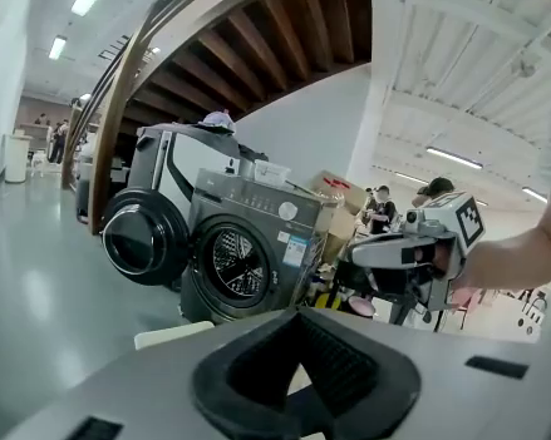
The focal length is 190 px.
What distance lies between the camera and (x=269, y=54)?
4.715 feet

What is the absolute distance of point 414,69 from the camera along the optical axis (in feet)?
4.866

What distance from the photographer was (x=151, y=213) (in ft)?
2.560

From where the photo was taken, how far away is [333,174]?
1.994m

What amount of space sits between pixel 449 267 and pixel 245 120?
262.4cm

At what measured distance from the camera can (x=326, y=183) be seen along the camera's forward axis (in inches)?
56.91

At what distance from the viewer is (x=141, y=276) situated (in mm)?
854

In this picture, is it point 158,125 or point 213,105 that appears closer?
point 158,125

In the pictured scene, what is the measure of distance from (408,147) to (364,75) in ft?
9.412

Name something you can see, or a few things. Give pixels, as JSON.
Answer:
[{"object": "basket", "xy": [172, 335]}, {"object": "machine", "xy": [247, 257]}]

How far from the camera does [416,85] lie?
1.755 m

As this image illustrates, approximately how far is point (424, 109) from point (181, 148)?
9.892 feet

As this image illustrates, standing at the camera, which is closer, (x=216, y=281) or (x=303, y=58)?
(x=216, y=281)

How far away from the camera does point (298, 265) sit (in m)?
0.683

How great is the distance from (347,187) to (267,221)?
0.978 m

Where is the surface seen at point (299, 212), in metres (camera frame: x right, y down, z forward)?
(0.083, -0.026, 0.656)

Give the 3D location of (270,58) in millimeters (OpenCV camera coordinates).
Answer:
(-81, -1556, 1478)

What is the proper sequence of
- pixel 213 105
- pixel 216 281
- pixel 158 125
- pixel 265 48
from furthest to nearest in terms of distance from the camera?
pixel 213 105 → pixel 265 48 → pixel 158 125 → pixel 216 281
